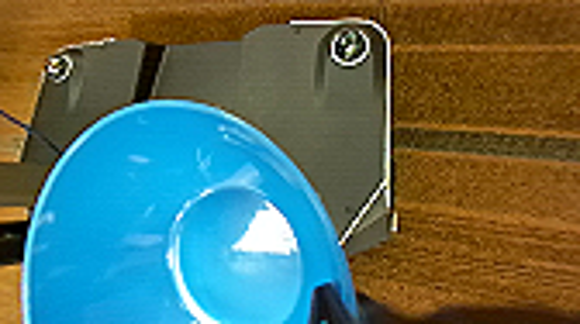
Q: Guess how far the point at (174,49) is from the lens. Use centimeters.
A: ~57.5 centimeters
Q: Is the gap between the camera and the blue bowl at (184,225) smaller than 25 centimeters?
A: Yes
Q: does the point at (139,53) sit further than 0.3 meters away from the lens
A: Yes
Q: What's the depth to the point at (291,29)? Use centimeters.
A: ~46.7 centimeters
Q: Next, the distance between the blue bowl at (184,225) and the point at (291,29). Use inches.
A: ~14.5 inches
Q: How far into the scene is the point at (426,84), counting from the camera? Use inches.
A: ~26.3 inches
